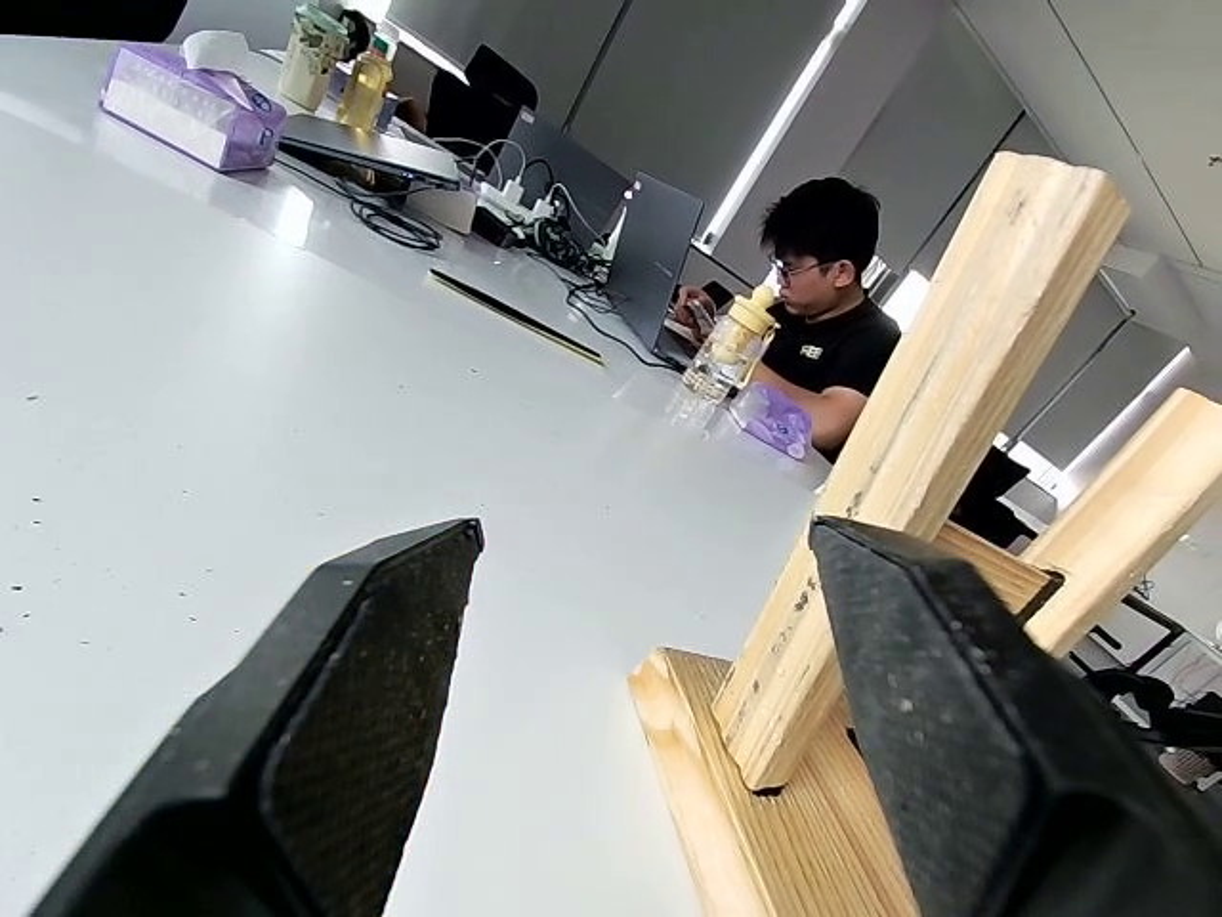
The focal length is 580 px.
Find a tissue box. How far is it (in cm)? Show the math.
Position in the image: (205, 113)
Endpoints: (175, 146), (213, 71)
Span in the image = sqrt((213 - 175)**2 + (146 - 71)**2) = 84 px
Physical span ~ 6.9 cm
Depth = focal length * physical span / span in the image = 580 * 6.9 / 84 = 47.6 cm
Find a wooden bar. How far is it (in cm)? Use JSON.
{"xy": [1156, 488], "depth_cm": 24.2}
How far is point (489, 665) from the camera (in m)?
0.22
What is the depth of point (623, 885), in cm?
17.9
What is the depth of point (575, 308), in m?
0.91
